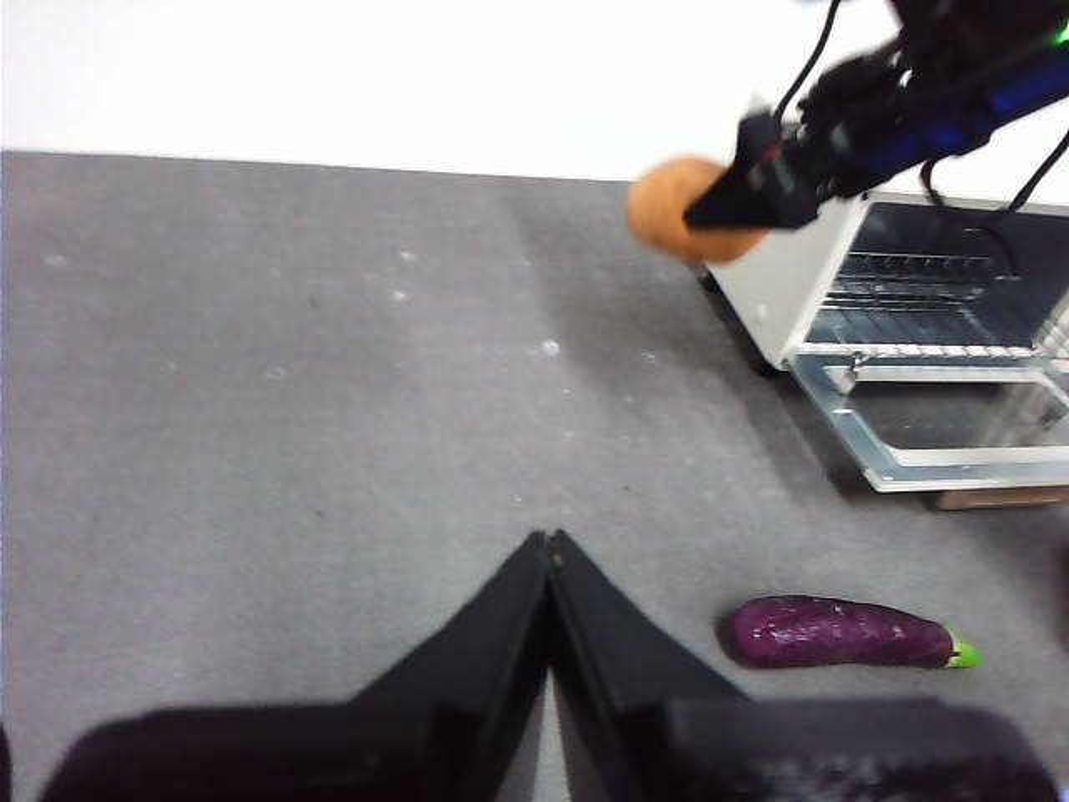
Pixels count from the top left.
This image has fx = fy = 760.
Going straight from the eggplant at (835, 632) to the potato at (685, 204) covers 27.8 cm.
